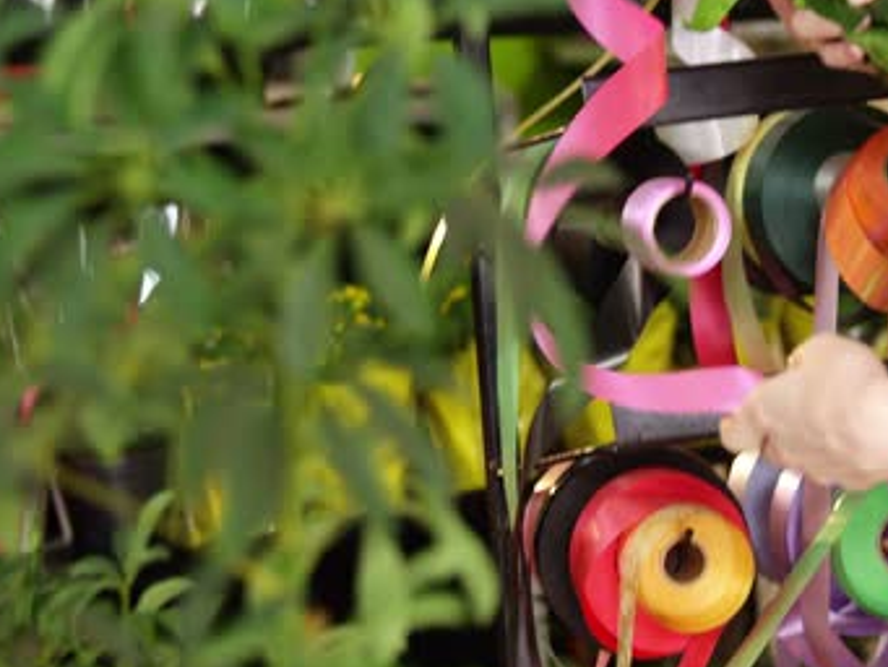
A string stretched from the red ribbon spool near (610,540) to the green ribbon spool near (800,188) would measure 0.2 m.
The estimated depth of the orange ribbon spool near (878,217) from the camera is 1.4 m.
The red ribbon spool near (610,540) has a depth from the camera of 1.4 m.
